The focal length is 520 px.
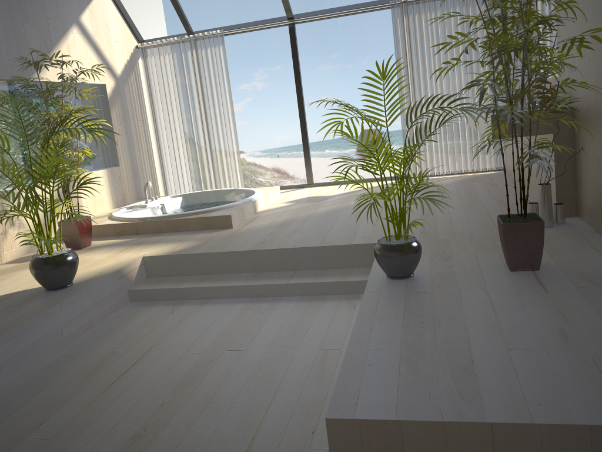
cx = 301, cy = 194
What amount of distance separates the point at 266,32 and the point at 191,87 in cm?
1018

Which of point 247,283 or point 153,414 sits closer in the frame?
point 153,414

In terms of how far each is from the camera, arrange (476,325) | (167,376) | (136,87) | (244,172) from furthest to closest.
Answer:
(244,172)
(136,87)
(167,376)
(476,325)

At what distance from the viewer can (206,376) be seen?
8.35ft

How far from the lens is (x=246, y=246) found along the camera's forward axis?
395 centimetres

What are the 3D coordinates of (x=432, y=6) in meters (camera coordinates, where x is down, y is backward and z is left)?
(-2.15, -5.94, -1.50)

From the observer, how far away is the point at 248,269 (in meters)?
3.86

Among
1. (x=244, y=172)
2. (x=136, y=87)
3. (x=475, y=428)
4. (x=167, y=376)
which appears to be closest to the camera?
(x=475, y=428)

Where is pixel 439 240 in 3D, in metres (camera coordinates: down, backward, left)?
(0.31, -3.48, -0.93)

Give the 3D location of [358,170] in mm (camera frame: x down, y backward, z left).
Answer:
(-770, -16878, -1878)

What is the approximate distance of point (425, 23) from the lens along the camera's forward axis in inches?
236

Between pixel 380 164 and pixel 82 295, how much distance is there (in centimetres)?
207

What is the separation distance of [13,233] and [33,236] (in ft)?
4.67

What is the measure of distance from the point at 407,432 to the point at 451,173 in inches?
200

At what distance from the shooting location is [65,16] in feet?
18.0

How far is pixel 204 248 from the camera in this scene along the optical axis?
406cm

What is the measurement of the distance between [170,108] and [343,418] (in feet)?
19.4

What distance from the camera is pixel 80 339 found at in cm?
321

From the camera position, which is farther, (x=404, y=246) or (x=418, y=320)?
(x=404, y=246)

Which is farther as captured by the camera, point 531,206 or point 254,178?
point 254,178

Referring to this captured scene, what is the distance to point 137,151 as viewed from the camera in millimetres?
6643

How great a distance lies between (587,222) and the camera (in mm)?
3444

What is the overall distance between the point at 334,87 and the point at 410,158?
14.3 m
